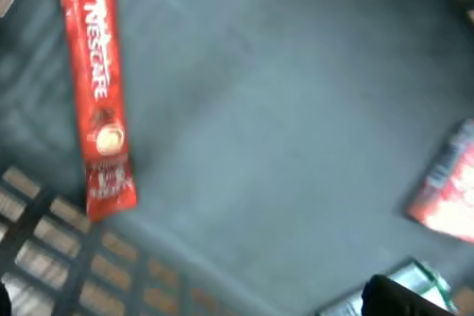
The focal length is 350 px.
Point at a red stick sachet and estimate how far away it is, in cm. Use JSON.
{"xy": [97, 101], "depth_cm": 19.0}
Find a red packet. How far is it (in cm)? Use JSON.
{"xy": [472, 185], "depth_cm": 21.7}
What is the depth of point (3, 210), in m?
0.174
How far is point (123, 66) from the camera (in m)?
0.200
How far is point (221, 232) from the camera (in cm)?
24.6
